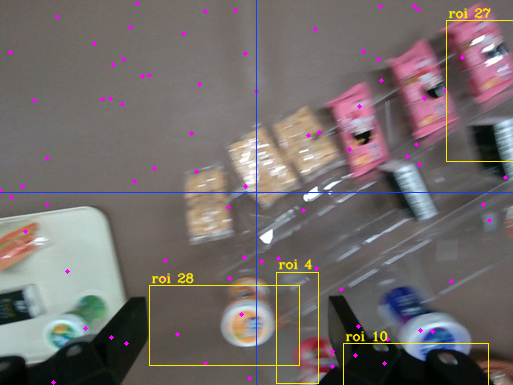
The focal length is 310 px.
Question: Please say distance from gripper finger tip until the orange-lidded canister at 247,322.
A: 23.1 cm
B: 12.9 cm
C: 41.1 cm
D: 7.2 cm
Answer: A

